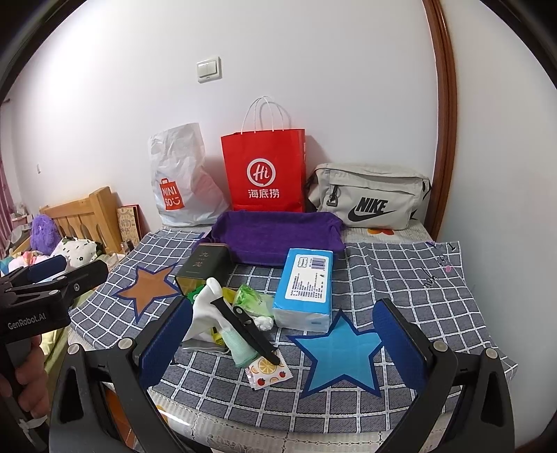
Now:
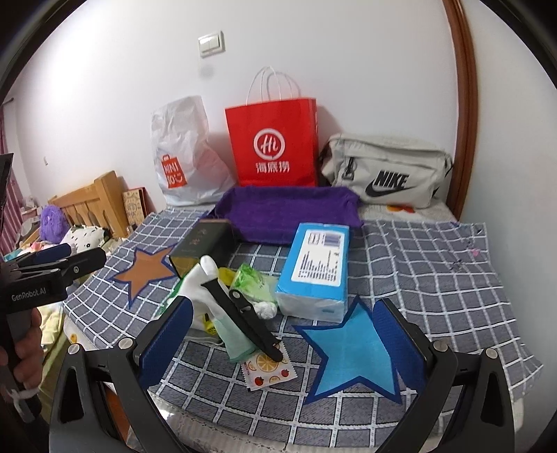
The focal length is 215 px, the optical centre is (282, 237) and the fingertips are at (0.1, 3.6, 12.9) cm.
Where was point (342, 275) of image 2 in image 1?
[327, 293]
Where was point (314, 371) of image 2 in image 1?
[306, 372]
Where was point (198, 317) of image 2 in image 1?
[207, 330]
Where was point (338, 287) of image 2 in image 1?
[324, 303]
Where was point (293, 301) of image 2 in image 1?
[287, 315]
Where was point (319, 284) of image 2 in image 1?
[308, 301]
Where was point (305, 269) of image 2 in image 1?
[296, 289]
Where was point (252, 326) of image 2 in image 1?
[254, 336]
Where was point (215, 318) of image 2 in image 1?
[223, 330]
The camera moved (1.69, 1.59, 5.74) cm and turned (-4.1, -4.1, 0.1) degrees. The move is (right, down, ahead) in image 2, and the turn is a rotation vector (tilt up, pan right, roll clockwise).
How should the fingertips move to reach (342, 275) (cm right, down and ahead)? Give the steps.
In image 1: (327, 293)
Lens distortion: small
Corrected for the turn = (327, 293) rotated by (4.1, 4.1, -0.1) degrees = (343, 278)
Parallax in y = 278 - 275 = 3 px, too small to triangulate
Depth: about 27.2 cm
Right of the camera: about 7.8 cm
Down from the camera: about 5.0 cm
From the fingertips = (right, down, depth) - fingertips = (7.8, 5.0, 27.2) - (0.1, 3.6, 12.9) = (7.7, 1.4, 14.3) cm
Between the fingers? no
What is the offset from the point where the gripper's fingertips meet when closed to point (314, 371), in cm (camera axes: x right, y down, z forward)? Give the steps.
In image 1: (306, 372)
Lens distortion: too large to triangulate
Depth: about 21.9 cm
Right of the camera: about 3.8 cm
Down from the camera: about 16.1 cm
From the fingertips = (right, down, depth) - fingertips = (3.8, 16.1, 21.9) - (0.1, 3.6, 12.9) = (3.7, 12.5, 9.0) cm
Between the fingers? no
